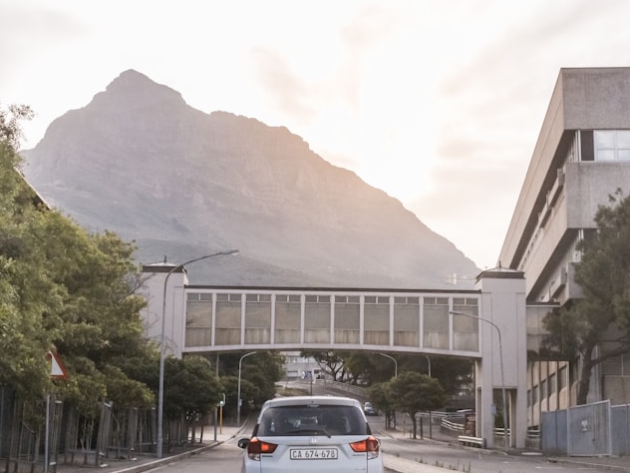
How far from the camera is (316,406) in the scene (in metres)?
12.7

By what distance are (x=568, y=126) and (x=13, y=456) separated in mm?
46714

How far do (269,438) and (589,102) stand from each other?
56778 mm

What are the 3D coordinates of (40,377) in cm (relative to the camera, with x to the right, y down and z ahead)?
(-575, 296, 2069)

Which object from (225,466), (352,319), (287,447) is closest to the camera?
(287,447)

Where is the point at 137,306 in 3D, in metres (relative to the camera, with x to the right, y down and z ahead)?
(-7.02, 2.77, 39.21)

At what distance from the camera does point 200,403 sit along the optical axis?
53296 millimetres

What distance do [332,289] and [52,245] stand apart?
120 feet

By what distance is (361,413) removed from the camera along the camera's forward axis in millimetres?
12625

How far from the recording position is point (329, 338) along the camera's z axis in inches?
2589

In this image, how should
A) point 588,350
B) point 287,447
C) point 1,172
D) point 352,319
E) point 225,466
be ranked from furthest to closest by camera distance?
1. point 352,319
2. point 588,350
3. point 225,466
4. point 1,172
5. point 287,447

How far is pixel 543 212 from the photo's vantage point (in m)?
80.6

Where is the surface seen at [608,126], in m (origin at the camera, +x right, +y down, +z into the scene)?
(18.58, -6.97, 64.53)

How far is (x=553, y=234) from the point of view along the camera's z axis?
69.9m

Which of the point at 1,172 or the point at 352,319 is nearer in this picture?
the point at 1,172

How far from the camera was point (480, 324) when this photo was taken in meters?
66.4

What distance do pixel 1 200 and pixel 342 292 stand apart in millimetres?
46546

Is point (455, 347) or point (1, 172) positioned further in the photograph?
point (455, 347)

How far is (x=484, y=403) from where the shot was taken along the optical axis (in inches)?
2653

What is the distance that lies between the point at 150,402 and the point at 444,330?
30.5 meters

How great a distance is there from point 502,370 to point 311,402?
53.4m

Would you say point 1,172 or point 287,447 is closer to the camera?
point 287,447

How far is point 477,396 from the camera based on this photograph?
71201mm
